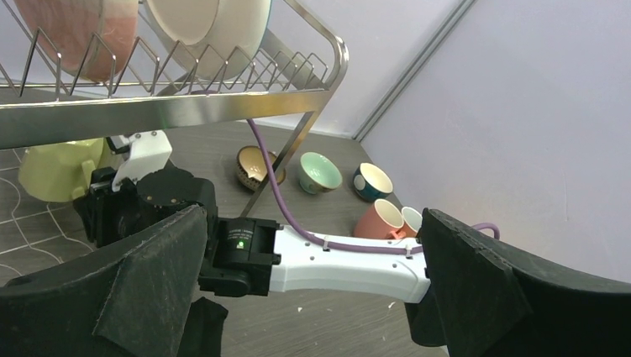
Which lies at the greater depth: the point at (87, 344) or the point at (142, 234)? The point at (142, 234).
Which lies at the greater depth: the point at (551, 64) or the point at (135, 252)? The point at (551, 64).
Which lies at the greater depth: the point at (623, 224) or the point at (462, 46)? The point at (462, 46).
Let me know the depth of the point at (586, 23). I need it in mm. 793 mm.
